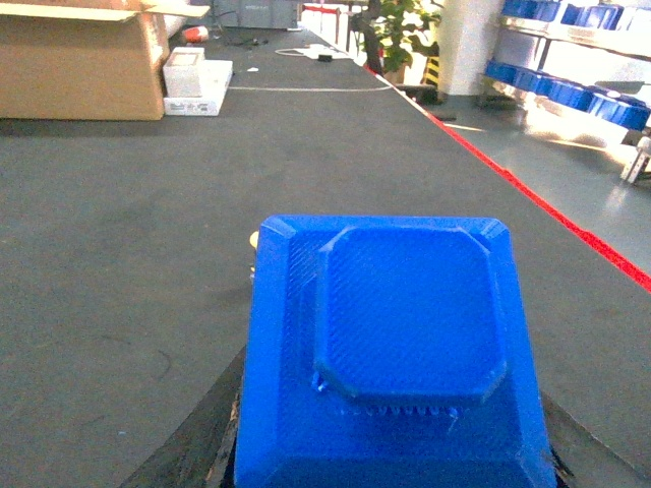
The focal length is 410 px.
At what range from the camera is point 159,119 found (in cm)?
106.3

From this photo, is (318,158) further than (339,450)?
Yes

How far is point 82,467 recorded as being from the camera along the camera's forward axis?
335mm

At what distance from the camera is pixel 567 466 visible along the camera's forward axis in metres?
0.064

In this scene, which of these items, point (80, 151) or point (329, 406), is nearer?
point (329, 406)

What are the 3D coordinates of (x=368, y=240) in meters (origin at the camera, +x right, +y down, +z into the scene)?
(0.006, -0.002, 0.068)

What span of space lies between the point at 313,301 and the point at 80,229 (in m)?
0.682

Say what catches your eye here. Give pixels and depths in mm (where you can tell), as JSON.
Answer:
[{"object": "cardboard box", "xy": [82, 61]}, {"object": "white box", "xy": [195, 82], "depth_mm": 1073}]

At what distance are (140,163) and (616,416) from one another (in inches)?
34.80

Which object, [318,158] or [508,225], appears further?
[318,158]

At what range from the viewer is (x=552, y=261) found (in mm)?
634

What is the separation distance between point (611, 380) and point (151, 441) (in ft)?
1.539

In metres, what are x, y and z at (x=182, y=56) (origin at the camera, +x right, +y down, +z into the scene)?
(-0.428, -0.559, 1.153)

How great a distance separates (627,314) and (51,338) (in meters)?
0.697

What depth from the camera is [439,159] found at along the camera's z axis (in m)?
0.969

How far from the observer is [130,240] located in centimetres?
61.0

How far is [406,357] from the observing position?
61 mm

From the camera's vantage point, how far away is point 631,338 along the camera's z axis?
1.646 ft
